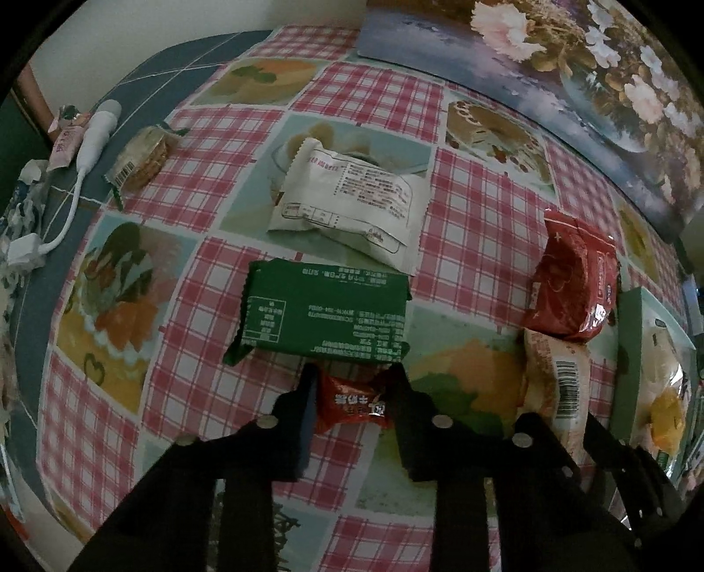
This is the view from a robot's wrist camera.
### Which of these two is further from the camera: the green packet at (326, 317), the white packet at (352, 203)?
the white packet

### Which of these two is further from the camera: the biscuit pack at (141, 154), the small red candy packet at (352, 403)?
the biscuit pack

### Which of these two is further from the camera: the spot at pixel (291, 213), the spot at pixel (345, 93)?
the spot at pixel (345, 93)

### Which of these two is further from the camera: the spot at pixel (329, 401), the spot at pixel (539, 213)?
the spot at pixel (539, 213)

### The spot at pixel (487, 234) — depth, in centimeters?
approximately 15.8 cm

